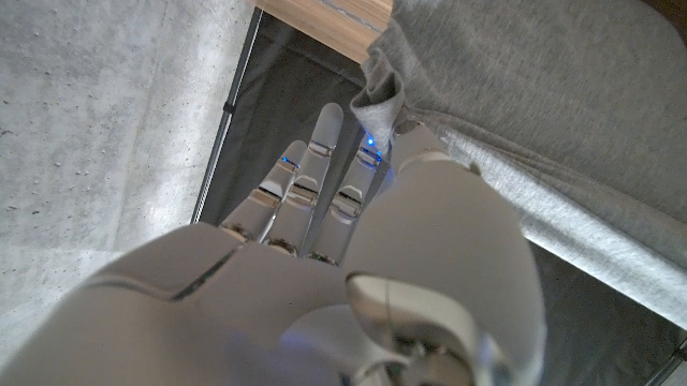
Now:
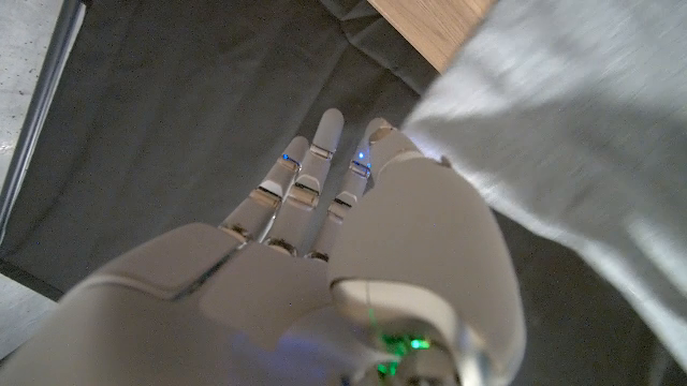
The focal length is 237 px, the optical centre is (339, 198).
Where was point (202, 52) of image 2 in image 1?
[289, 124]
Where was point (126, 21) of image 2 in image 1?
[250, 118]
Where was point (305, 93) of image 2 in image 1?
[349, 134]
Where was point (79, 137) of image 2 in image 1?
[228, 184]
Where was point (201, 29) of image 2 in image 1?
[288, 112]
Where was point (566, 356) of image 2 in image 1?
[588, 296]
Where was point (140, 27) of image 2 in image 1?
[257, 119]
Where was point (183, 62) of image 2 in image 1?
[279, 132]
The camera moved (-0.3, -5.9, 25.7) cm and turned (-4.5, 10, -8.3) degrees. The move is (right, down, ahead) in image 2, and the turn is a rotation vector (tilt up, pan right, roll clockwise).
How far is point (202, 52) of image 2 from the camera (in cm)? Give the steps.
Same point in image 1: (289, 124)
Lens distortion: small, but non-square pixels can throw off triangulation
Depth ≈ 39.7 cm
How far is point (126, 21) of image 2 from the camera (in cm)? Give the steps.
Same point in image 1: (250, 118)
Lens distortion: small, but non-square pixels can throw off triangulation
Depth ≈ 38.4 cm
